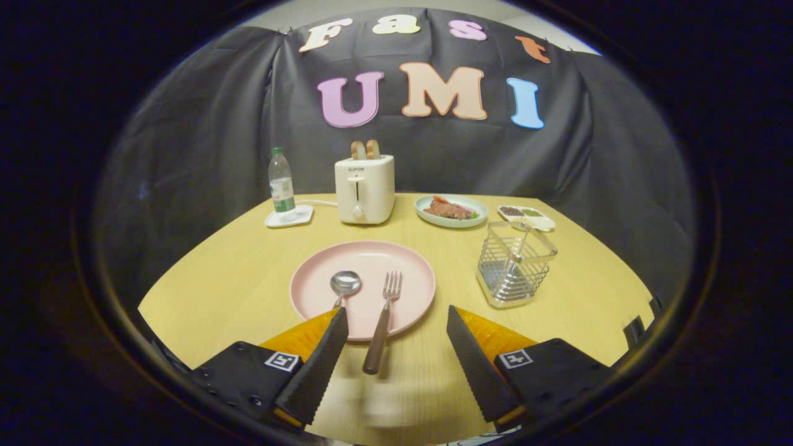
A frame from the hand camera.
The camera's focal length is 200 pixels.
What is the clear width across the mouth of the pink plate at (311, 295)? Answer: 19.6 cm.
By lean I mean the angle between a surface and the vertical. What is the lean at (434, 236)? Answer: 90 deg.
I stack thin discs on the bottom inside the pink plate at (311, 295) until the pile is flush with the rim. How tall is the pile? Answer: 2.5 cm.
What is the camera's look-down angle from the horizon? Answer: 26 deg.
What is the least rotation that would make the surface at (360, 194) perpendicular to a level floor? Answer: 2 deg.
